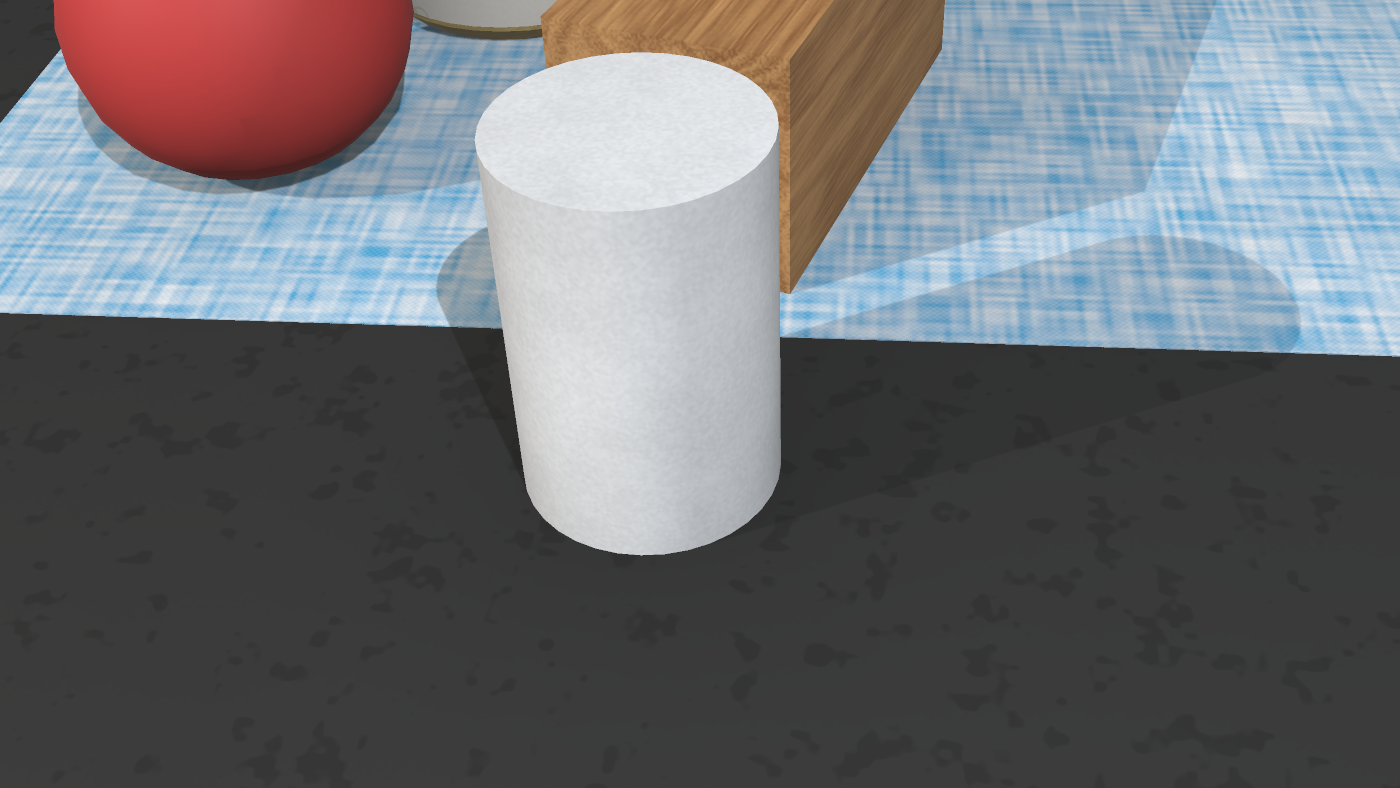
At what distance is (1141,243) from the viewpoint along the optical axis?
0.915 ft

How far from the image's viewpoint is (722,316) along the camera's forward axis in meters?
0.204

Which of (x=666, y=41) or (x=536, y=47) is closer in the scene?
(x=666, y=41)

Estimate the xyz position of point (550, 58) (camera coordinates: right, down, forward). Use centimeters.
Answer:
(-2.4, -5.4, 26.1)

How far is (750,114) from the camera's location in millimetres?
205

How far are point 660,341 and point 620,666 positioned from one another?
0.044 meters

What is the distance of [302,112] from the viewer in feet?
0.915

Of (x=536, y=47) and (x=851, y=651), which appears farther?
(x=536, y=47)

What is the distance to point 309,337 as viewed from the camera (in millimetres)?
268

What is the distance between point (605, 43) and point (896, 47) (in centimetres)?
6.9

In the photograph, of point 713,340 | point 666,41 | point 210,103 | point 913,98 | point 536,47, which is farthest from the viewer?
point 536,47

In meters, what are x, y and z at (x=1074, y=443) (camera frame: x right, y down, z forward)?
(0.056, 0.007, 0.241)

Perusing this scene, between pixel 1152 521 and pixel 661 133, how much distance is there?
9.0cm

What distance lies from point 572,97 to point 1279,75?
17.4cm

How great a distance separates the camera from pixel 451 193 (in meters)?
0.299

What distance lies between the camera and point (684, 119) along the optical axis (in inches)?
8.05

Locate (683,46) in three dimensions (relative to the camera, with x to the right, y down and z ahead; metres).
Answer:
(-0.003, -0.054, 0.249)

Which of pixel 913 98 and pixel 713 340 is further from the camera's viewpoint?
pixel 913 98

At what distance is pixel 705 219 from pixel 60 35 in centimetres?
14.8

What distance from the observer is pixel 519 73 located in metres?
0.333

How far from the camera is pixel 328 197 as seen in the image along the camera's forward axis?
0.300 meters

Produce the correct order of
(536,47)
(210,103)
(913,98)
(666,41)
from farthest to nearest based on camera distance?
(536,47) > (913,98) > (210,103) > (666,41)

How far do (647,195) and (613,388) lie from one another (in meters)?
0.028
